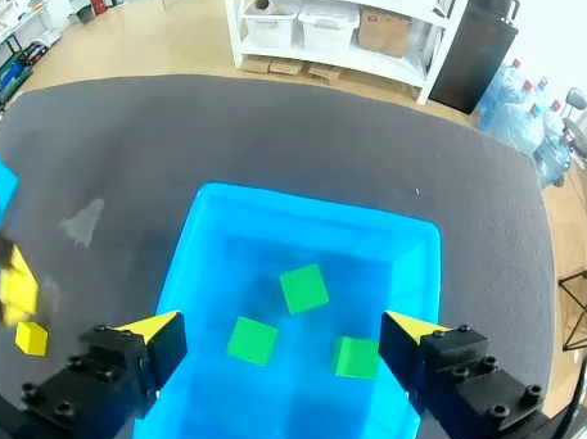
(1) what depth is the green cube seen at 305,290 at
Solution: The green cube seen at 305,290 appears at a camera distance of 0.186 m.
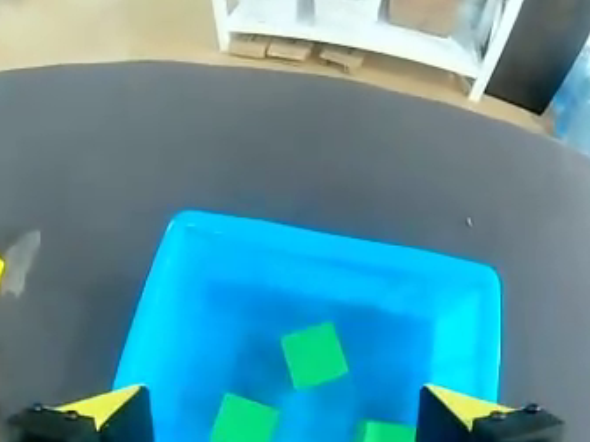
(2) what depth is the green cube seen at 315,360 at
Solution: The green cube seen at 315,360 appears at a camera distance of 0.186 m.
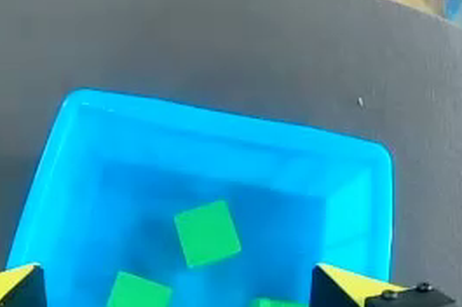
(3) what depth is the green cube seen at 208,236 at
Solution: The green cube seen at 208,236 appears at a camera distance of 0.186 m.
